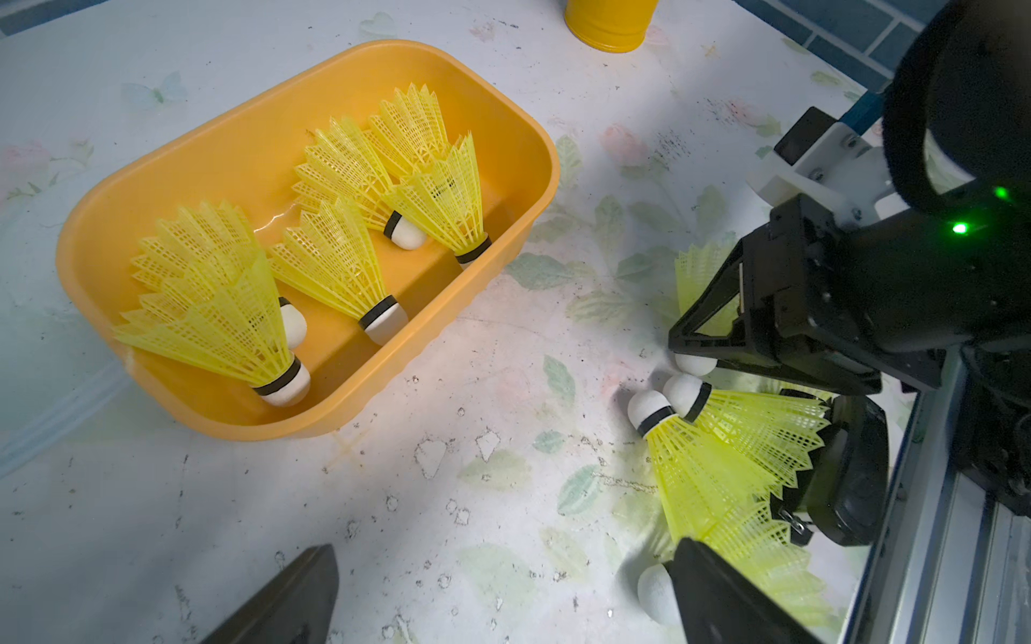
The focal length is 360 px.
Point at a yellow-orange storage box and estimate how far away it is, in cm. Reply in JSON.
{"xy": [313, 424], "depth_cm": 15.8}
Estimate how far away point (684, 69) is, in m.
0.385
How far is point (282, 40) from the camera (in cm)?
32.3
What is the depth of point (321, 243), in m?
0.197
